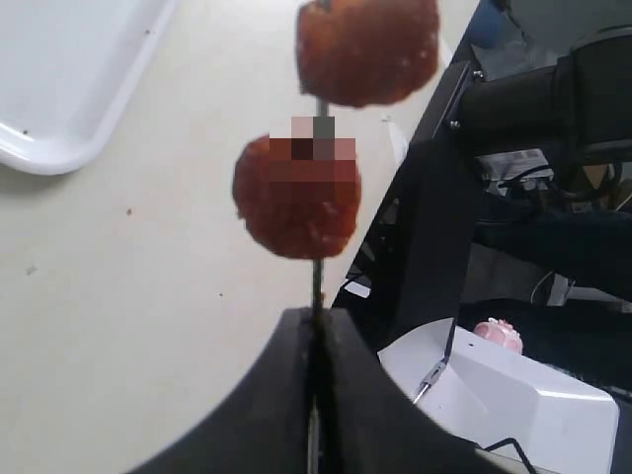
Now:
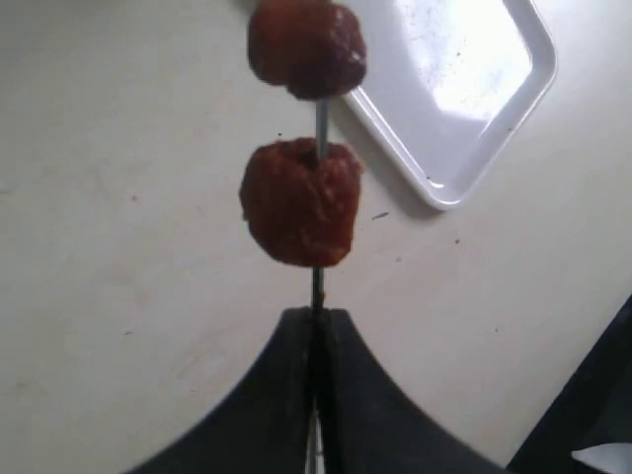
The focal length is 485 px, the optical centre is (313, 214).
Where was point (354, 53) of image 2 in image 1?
moved
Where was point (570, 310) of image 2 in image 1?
hidden
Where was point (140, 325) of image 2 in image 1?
out of view
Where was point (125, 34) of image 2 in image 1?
out of view
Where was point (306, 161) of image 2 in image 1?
moved
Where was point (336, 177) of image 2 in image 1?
moved
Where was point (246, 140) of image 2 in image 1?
out of view
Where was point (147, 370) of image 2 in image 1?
out of view
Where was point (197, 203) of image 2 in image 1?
out of view
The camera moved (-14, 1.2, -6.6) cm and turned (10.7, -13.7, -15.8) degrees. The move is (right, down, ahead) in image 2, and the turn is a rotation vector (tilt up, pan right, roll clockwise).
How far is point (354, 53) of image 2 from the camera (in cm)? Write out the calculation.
Match in image 1: it moved, so can't triangulate
Depth ≈ 9.3 cm
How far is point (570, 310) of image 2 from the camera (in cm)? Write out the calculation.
Match in image 1: hidden, so can't triangulate
Depth ≈ 40.8 cm
